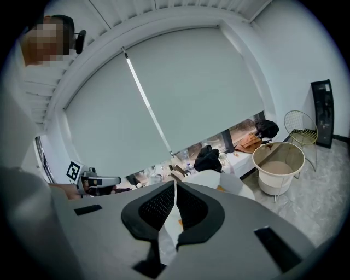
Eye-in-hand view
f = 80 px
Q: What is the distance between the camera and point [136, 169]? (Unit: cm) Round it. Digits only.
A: 105
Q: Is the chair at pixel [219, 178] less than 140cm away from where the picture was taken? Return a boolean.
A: True
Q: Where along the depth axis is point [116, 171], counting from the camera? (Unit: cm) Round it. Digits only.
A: 105
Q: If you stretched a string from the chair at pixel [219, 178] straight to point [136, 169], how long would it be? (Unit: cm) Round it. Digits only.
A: 104
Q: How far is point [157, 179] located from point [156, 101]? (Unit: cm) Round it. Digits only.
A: 95
